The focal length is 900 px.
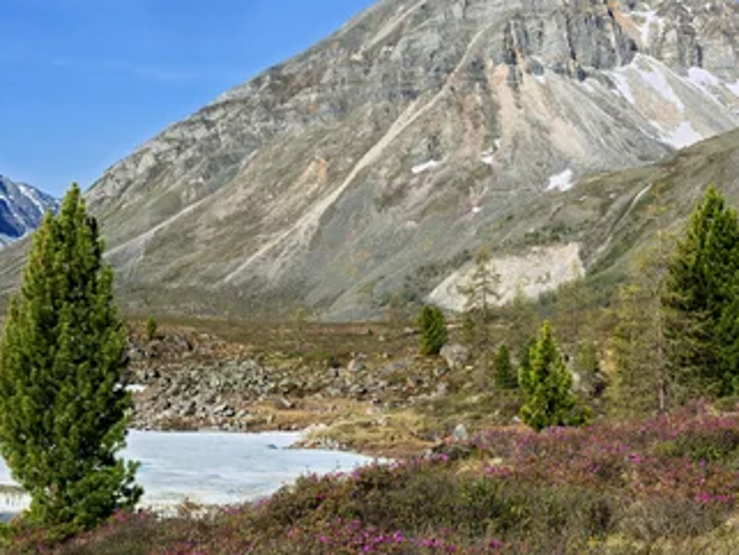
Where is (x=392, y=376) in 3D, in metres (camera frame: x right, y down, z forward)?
(1.70, 7.48, 67.57)

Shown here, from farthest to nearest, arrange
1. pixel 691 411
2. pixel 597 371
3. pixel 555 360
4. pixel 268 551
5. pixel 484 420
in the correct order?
pixel 597 371 > pixel 484 420 > pixel 555 360 > pixel 691 411 > pixel 268 551

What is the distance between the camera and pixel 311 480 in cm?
1540

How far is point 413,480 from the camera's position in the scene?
49.1ft

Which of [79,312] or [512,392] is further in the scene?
[512,392]

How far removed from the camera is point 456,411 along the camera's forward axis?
54601 mm

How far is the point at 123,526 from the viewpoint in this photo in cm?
1717

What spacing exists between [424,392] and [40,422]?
45740 millimetres

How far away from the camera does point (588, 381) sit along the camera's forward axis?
57.7 meters

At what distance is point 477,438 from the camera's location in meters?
20.8

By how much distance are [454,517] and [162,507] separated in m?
12.7

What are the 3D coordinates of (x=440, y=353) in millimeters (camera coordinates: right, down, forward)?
(5688, 6147, 72338)

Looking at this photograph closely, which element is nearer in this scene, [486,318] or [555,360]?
[555,360]

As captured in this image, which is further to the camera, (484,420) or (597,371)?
(597,371)

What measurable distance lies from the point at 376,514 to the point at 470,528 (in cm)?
185

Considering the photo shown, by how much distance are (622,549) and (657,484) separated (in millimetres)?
5172

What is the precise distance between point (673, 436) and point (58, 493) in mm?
12407

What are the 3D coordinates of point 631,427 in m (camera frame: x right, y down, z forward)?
(5.59, 3.21, 19.34)

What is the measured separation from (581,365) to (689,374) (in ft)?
75.3

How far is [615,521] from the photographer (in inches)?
463

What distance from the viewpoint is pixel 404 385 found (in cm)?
6477

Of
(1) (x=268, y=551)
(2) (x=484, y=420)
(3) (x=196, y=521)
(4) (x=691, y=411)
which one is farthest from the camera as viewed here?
(2) (x=484, y=420)

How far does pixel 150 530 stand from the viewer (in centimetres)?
1643
